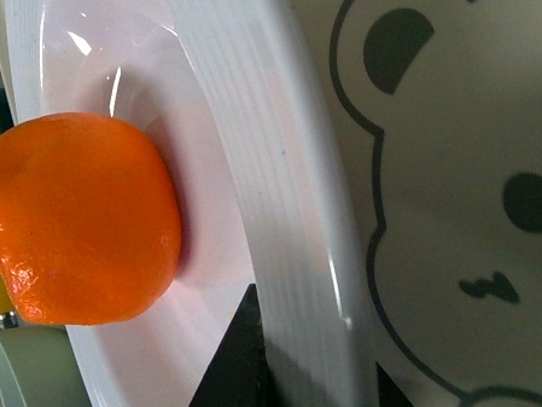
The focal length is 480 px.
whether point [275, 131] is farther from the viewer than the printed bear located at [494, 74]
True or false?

false

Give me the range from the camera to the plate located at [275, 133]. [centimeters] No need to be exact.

6 centimeters

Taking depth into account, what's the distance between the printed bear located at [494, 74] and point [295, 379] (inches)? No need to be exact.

2 inches

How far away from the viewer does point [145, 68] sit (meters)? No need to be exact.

0.15 meters

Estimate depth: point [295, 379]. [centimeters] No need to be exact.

7 centimeters

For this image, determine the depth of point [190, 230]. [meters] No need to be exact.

0.16 meters

